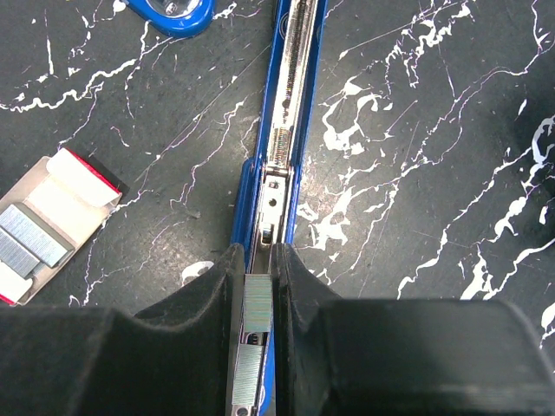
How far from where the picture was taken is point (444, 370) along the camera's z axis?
30 mm

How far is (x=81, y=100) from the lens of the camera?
0.584 ft

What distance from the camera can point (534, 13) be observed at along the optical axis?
0.202 metres

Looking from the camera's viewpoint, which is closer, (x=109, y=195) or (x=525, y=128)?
(x=109, y=195)

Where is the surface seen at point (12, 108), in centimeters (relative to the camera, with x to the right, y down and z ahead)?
(-13.7, -5.3, 17.4)

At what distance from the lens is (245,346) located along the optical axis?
0.169 metres

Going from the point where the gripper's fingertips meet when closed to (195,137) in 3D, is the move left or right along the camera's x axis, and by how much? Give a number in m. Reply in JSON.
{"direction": "left", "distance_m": 0.037}

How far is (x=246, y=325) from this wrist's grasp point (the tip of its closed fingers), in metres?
0.042

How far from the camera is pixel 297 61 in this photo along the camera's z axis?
6.52 inches

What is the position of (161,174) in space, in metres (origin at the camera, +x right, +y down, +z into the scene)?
(-0.063, -0.020, 0.186)

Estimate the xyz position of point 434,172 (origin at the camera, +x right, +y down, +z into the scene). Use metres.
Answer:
(0.094, -0.023, 0.203)

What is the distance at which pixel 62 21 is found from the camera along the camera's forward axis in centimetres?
17.4

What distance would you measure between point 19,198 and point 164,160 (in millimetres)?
75

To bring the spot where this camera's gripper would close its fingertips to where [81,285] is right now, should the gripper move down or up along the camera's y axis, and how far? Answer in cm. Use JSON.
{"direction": "down", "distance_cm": 2.4}

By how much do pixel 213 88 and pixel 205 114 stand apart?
1.5cm

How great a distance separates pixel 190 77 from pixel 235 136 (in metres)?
0.039

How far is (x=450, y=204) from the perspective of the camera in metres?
0.206

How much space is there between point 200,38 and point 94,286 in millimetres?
147

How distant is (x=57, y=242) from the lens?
17.4 centimetres

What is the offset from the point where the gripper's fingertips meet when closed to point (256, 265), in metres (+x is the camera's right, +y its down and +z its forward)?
(-0.003, 0.011, 0.022)

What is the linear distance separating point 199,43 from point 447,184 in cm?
16.4

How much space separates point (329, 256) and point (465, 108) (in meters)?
0.119

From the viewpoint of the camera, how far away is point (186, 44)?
0.181 metres

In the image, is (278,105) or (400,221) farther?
(400,221)

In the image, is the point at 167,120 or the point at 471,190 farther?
the point at 471,190
